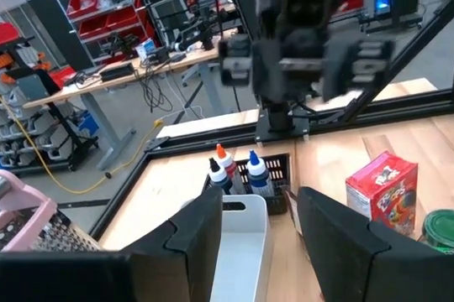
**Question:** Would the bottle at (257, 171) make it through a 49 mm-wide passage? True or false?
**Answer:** True.

